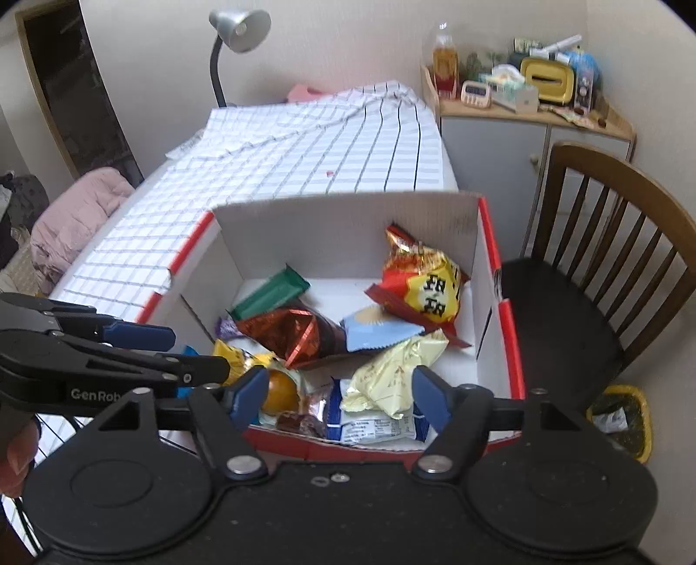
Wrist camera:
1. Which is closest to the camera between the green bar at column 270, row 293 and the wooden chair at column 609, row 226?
green bar
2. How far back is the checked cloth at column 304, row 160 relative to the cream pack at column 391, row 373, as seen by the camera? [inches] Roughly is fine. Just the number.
15
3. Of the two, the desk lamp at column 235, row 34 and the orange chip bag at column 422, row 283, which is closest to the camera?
orange chip bag
